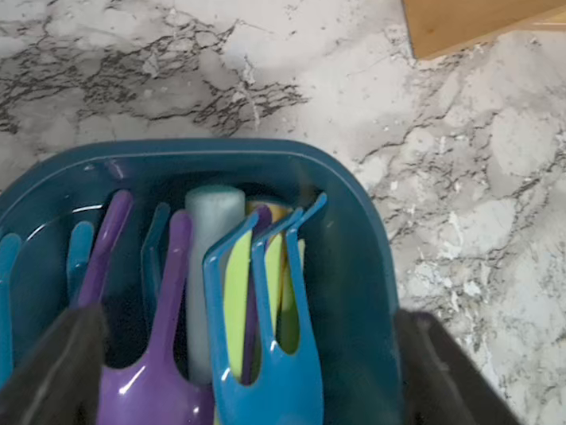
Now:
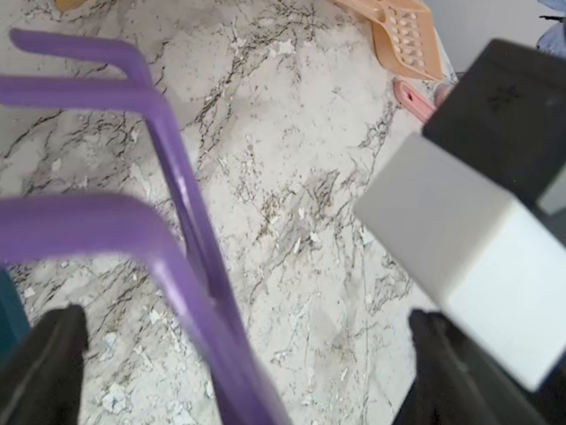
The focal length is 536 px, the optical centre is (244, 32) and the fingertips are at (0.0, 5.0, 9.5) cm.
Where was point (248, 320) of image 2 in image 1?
[536, 418]
